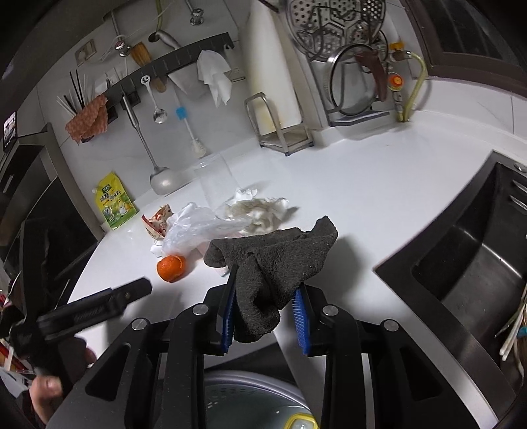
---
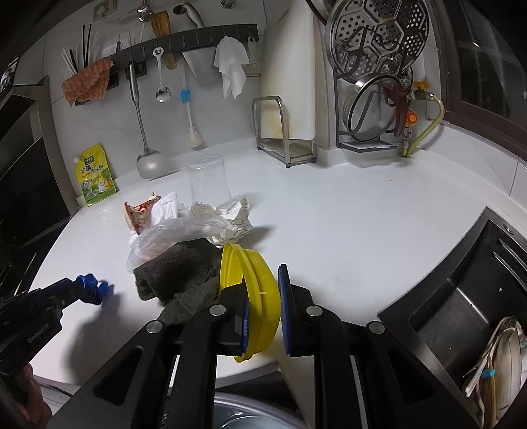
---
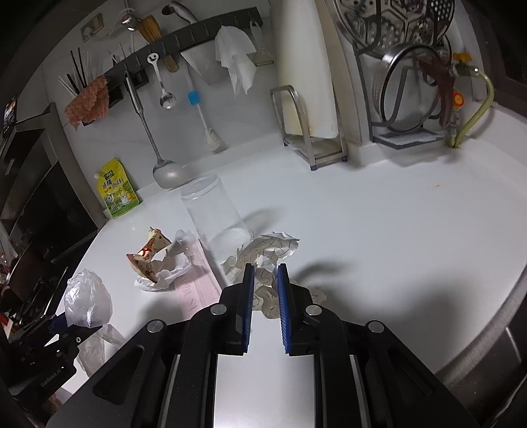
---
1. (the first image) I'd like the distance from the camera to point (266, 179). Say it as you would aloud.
thirty-nine centimetres
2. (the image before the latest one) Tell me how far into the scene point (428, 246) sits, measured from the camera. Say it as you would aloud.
twenty centimetres
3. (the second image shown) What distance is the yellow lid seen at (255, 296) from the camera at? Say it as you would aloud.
nine centimetres
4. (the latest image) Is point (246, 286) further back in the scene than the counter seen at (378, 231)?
no
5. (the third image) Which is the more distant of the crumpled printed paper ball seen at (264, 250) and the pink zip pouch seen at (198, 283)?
the pink zip pouch
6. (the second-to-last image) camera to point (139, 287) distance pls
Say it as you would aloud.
fifteen centimetres
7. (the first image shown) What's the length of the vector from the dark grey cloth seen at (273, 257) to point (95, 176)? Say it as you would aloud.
seventy-four centimetres
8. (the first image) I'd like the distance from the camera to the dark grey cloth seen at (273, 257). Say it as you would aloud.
eleven centimetres
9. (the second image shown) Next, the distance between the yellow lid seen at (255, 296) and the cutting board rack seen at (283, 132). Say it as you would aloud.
forty centimetres
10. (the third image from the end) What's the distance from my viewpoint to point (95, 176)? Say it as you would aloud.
fifty-one centimetres
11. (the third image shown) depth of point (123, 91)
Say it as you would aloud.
thirty-seven centimetres
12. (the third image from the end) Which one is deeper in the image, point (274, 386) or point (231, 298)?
point (274, 386)
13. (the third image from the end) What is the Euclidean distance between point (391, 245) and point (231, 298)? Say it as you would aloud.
fifteen centimetres
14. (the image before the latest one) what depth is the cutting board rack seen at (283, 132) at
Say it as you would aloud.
forty-one centimetres
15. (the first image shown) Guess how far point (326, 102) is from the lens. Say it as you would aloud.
thirty-eight centimetres
